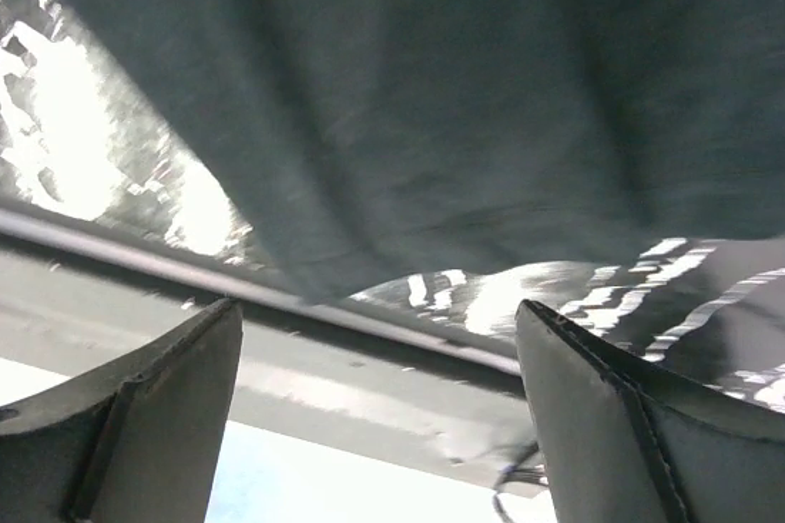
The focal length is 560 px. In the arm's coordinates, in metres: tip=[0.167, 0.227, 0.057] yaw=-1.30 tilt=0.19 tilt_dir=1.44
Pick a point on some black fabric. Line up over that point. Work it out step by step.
Black fabric: pixel (420, 81)
Going straight down, the gripper lands at: (405, 186)
Error right in the image ≈ 0.004 m
Error up in the image ≈ 0.039 m
Image right, in the arm's axes = (cos(yaw), sin(yaw)) = (cos(-1.30), sin(-1.30)) = (0.267, -0.964)
Image up, in the arm's axes = (-sin(yaw), cos(yaw)) = (0.964, 0.267)
Move = error right × image right + error up × image up = 0.004 × (0.267, -0.964) + 0.039 × (0.964, 0.267) = (0.039, 0.007) m
New position = tip + move = (0.167, 0.227) + (0.039, 0.007) = (0.206, 0.234) m
Length of the move = √(0.039² + 0.007²) = 0.040 m
Already lined up (within 0.02 m)? 0.040 ≥ 0.02, so no
